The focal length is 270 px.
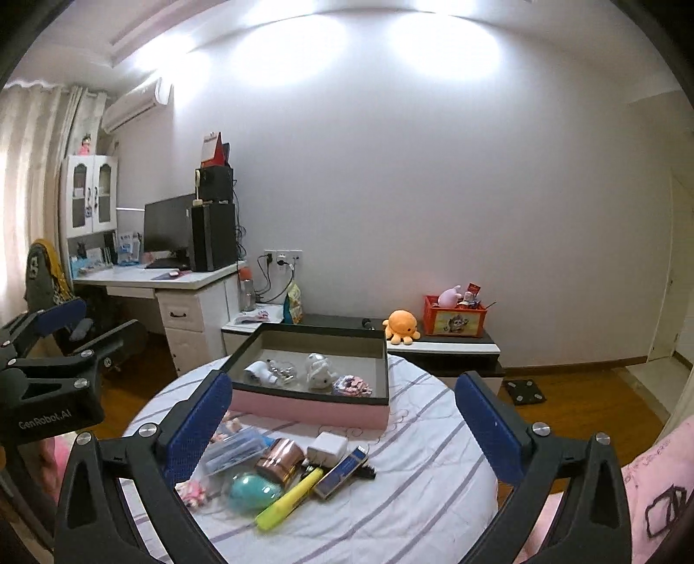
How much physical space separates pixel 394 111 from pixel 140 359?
251.4 centimetres

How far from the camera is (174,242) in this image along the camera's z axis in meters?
1.463

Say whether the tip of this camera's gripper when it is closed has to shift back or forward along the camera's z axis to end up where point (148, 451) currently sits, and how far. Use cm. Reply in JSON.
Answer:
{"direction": "back", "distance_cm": 7.8}

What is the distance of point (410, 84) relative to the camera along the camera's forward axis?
45.56 inches

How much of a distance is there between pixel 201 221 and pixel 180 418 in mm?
1404

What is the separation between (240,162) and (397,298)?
1.281m

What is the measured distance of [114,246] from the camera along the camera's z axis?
1723 millimetres

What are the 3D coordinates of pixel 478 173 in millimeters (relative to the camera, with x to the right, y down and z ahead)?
(778, -706, 1261)

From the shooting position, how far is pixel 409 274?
1488 millimetres

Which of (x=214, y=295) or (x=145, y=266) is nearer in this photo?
(x=214, y=295)

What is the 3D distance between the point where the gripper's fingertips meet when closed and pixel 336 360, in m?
0.427

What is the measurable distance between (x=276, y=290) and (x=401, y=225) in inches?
32.77

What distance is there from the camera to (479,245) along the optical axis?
137.8 cm

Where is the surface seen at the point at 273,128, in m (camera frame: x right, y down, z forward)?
(-0.414, -1.022, 1.345)

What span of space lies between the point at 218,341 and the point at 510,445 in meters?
1.450

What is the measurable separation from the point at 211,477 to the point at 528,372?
1.999 meters

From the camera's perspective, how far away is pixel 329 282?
61.82 inches

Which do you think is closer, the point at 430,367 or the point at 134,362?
the point at 430,367

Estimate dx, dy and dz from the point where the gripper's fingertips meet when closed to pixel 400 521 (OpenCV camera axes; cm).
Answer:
(6.2, 20.4, 7.7)

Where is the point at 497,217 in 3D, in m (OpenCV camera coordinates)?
(0.904, -0.466, 1.314)

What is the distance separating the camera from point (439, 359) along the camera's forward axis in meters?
1.232

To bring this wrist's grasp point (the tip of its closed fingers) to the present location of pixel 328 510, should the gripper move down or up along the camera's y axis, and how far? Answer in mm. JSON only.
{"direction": "down", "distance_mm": 199}

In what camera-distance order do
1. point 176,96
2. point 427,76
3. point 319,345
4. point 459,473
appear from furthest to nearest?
1. point 176,96
2. point 427,76
3. point 319,345
4. point 459,473

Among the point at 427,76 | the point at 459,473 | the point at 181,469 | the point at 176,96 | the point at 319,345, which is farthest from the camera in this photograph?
the point at 176,96

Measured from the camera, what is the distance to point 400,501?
0.765 feet

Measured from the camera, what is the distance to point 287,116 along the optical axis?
1.312m

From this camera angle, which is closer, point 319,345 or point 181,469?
point 181,469
